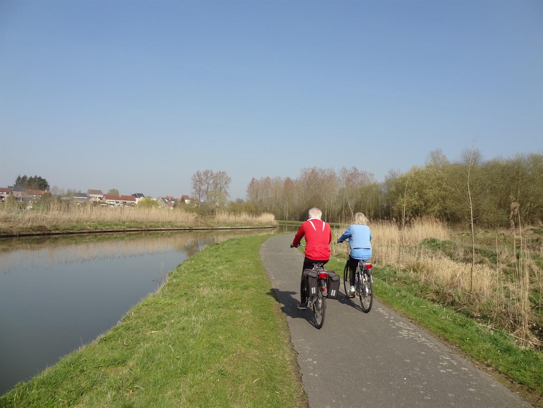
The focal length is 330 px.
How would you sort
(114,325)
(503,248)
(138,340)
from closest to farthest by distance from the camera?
(138,340), (114,325), (503,248)

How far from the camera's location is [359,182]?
207 ft

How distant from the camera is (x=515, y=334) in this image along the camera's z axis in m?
5.77

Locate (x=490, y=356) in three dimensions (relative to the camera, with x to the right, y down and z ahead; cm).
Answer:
(313, 217, 466)

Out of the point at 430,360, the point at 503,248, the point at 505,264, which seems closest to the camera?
the point at 430,360

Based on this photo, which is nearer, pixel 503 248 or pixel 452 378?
pixel 452 378

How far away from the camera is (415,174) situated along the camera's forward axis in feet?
115

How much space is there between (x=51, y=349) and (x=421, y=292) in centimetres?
860

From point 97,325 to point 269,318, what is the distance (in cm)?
430

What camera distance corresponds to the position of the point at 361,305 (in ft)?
23.0

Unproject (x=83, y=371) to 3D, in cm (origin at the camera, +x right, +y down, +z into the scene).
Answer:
(-270, 240, 469)

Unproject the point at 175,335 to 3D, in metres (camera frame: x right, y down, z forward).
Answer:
(-1.62, 2.23, 5.56)

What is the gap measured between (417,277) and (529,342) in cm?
437

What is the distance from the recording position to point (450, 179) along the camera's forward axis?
32.6 m

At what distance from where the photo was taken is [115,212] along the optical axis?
3350 cm

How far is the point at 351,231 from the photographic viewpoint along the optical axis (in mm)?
6957

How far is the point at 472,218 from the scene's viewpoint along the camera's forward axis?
24.4ft

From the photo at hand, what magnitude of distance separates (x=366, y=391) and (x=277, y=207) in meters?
69.3

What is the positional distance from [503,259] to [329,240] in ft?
29.4

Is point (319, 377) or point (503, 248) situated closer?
point (319, 377)

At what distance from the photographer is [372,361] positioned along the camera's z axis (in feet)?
14.6

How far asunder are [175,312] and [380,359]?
441 centimetres

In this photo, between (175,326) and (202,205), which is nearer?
(175,326)
